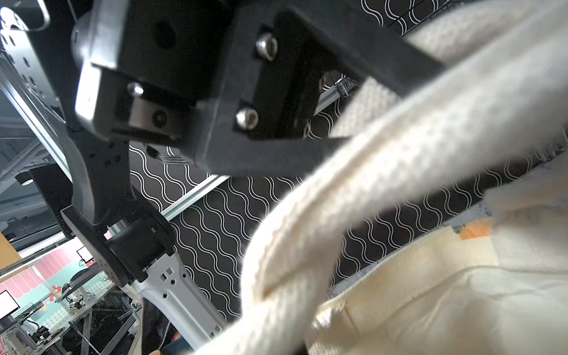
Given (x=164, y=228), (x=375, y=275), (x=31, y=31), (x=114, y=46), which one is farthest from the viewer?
(x=164, y=228)

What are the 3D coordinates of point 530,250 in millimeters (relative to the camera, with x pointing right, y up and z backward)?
(168, -47, -171)

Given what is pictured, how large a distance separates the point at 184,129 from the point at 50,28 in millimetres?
146

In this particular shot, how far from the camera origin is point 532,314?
179mm

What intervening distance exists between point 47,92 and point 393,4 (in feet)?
2.149

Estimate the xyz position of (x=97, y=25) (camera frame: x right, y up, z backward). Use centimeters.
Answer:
(-5.2, 4.0, -6.0)

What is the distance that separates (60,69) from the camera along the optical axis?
0.490 ft

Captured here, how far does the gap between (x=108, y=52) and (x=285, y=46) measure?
5.1 cm

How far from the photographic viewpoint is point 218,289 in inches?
25.61

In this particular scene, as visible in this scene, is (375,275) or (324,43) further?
(375,275)

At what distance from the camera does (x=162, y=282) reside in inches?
13.26

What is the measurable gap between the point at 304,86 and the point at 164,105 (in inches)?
2.00

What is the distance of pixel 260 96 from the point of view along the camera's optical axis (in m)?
0.074

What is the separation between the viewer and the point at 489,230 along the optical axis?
18.6 cm

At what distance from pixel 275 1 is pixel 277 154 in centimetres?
4.2

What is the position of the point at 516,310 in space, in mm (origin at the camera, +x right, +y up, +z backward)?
(172, -93, -184)

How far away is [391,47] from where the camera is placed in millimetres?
63

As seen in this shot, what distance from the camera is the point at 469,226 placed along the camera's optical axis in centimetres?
20.5

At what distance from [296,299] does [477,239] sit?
0.208 m

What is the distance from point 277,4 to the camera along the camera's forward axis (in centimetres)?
6.8

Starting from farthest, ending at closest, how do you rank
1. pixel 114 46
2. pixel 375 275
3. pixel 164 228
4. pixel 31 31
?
1. pixel 164 228
2. pixel 375 275
3. pixel 31 31
4. pixel 114 46

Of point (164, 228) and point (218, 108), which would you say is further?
point (164, 228)
